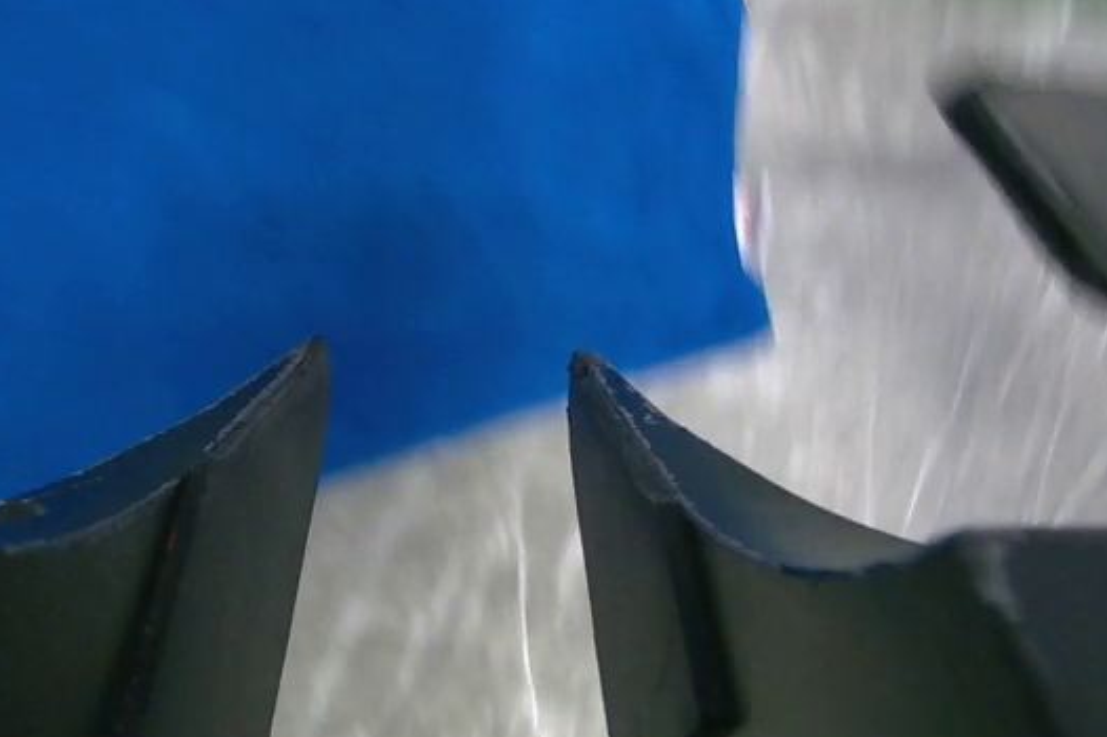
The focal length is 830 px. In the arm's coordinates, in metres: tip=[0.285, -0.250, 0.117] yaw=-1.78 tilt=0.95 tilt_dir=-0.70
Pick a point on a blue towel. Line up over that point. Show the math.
Blue towel: pixel (133, 152)
Spot straight below the gripper: (265, 306)
Error right in the picture ≈ -0.035 m
Error up in the picture ≈ 0.042 m
Picture right, in the arm's axes = (cos(yaw), sin(yaw)) = (cos(-1.78), sin(-1.78)) = (-0.208, -0.978)
Picture up, in the arm's axes = (-sin(yaw), cos(yaw)) = (0.978, -0.208)
Move = error right * picture right + error up * picture up = -0.035 * (-0.208, -0.978) + 0.042 * (0.978, -0.208) = (0.048, 0.025) m
Goal = tip + move = (0.285, -0.250) + (0.048, 0.025) = (0.333, -0.225) m
Distance to move = sqrt(0.048^2 + 0.025^2) = 0.054 m
Already lined up (within 0.02 m)? 0.054 >= 0.02, so no
